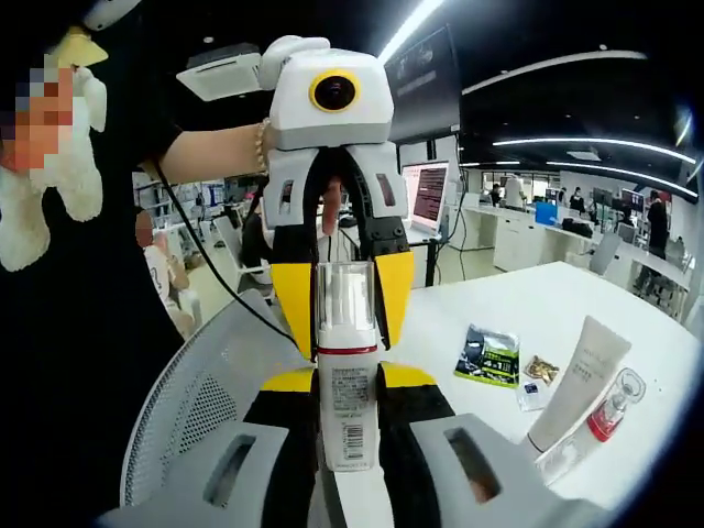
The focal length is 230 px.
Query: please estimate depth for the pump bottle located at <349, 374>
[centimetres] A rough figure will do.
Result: 10 cm.
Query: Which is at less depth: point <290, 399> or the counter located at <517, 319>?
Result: Point <290, 399>.
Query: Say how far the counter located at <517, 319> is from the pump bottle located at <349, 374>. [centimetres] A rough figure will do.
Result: 53 cm.
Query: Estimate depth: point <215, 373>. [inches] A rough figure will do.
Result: 7 in.
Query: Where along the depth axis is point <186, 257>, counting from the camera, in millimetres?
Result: 3341 mm.
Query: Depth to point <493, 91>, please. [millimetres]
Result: 2330 mm.
